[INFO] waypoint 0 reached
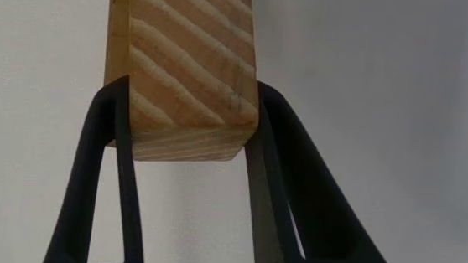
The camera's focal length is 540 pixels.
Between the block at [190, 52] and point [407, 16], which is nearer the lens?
The block at [190, 52] is closer to the camera.

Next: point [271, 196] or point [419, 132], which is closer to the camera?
Point [271, 196], I think.

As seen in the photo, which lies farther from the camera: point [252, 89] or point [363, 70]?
Point [363, 70].

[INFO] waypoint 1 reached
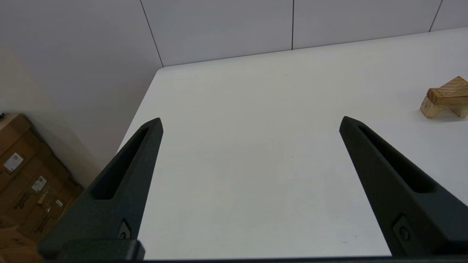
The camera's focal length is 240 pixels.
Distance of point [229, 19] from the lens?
It's about 0.653 m away.

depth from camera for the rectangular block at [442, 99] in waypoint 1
I'd estimate 0.390 m.

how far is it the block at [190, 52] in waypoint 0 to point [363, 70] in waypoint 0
Best guess: 0.085 m.

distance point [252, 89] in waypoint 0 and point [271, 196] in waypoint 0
They're about 0.025 m apart.

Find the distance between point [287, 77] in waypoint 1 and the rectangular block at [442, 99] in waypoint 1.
Close to 0.304 m.

